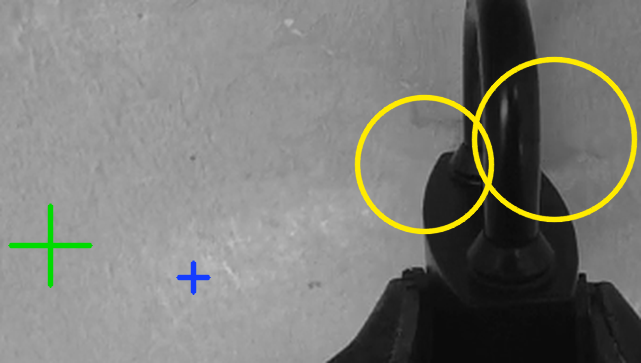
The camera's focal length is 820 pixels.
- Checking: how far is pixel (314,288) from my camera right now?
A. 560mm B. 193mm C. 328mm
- B.
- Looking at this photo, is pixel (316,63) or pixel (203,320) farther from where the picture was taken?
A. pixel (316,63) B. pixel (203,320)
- B.
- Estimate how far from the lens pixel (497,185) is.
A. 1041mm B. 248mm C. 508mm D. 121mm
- D.
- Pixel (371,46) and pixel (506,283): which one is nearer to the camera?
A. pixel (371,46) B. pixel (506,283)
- B.
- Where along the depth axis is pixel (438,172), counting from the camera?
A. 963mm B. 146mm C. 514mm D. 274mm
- B.
